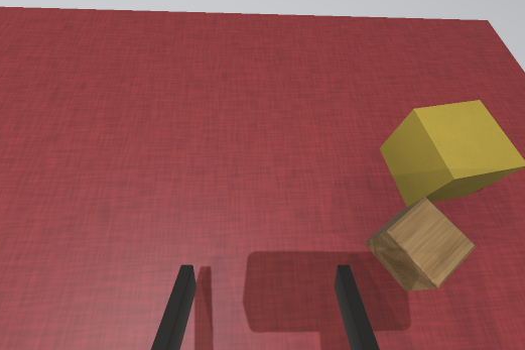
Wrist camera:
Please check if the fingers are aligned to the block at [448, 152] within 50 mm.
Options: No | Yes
No
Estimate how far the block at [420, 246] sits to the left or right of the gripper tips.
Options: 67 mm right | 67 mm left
67 mm right
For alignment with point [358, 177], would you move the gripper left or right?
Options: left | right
right
